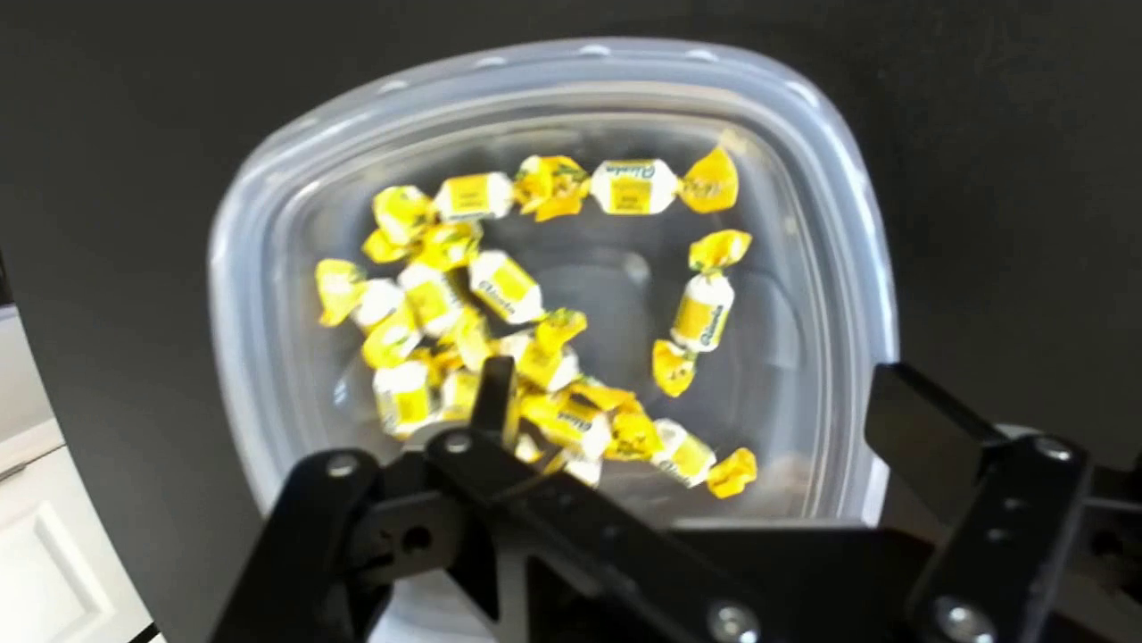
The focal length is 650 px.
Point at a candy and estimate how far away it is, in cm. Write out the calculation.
Pixel: (474, 197)
Opposite edges: (433, 200), (513, 193)
Size in the image = √((513 − 433)² + (200 − 193)²) = 80 px
True size ≈ 2.7 cm
Depth = focal length × true size / size in the image = 650 × 2.7 / 80 = 21.9 cm
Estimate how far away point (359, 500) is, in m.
0.101
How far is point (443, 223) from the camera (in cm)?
22.5
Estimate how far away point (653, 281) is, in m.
0.226
